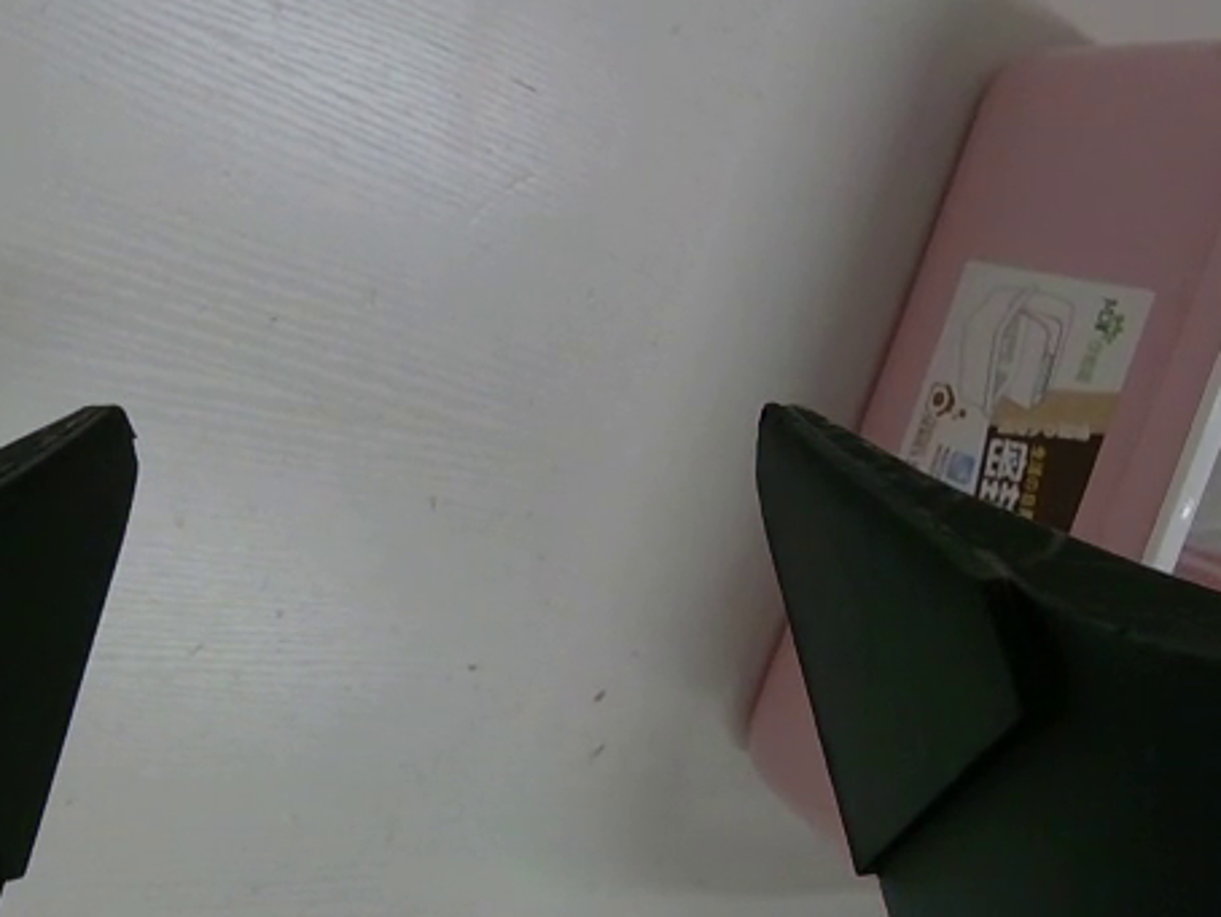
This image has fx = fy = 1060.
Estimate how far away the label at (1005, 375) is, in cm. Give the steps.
True span ~ 7.4 cm
Opposite edges: (937, 352), (1112, 413)
Apparent span = sqrt((1112 - 937)**2 + (413 - 352)**2) = 185 px
Depth = focal length * true span / apparent span = 1060 * 7.4 / 185 = 42.4 cm
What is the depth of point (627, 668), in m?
0.438
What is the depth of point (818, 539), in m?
0.125
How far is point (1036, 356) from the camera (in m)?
0.406
